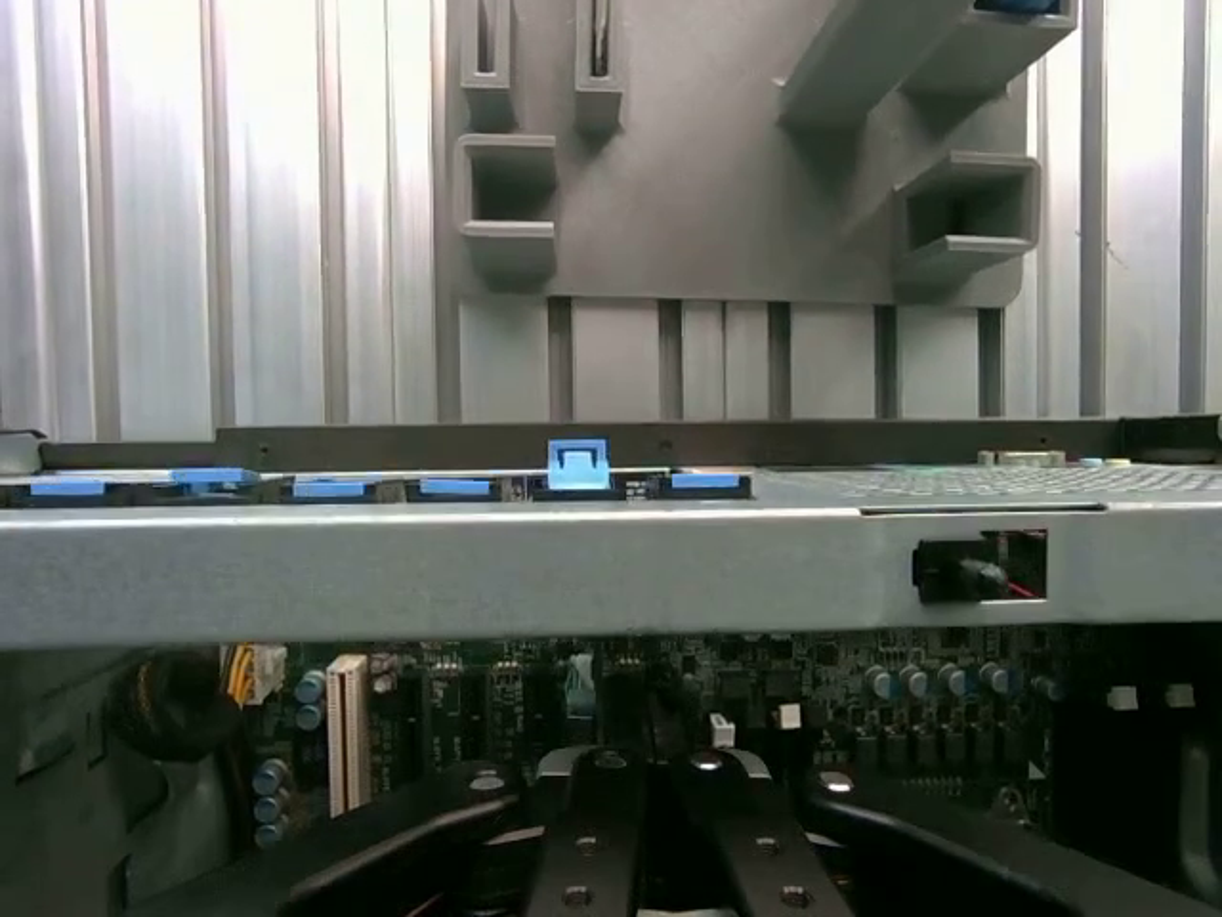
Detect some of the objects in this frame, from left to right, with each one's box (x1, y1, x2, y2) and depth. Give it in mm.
- blue plastic latch: [31, 480, 105, 497], 119 mm
- blue plastic latch: [170, 468, 260, 489], 122 mm
- blue capacitor: [252, 758, 288, 797], 241 mm
- blue capacitor: [254, 818, 288, 850], 242 mm
- blue capacitor: [254, 789, 290, 823], 242 mm
- blue capacitor: [294, 705, 325, 732], 241 mm
- blue capacitor: [294, 671, 327, 705], 241 mm
- white expansion slot: [327, 653, 372, 818], 240 mm
- blue plastic latch: [420, 478, 491, 497], 123 mm
- gray plastic holder panel: [437, 0, 1027, 308], 266 mm
- gray plastic holder panel: [451, 0, 516, 132], 239 mm
- gray plastic holder panel: [453, 134, 556, 287], 245 mm
- blue plastic latch: [548, 439, 611, 491], 136 mm
- gray plastic holder panel: [575, 0, 626, 136], 239 mm
- blue plastic latch: [670, 472, 741, 489], 124 mm
- gray plastic holder panel: [781, 0, 974, 128], 222 mm
- gray plastic holder panel: [894, 151, 1041, 300], 257 mm
- gray plastic holder panel: [905, 0, 1081, 97], 245 mm

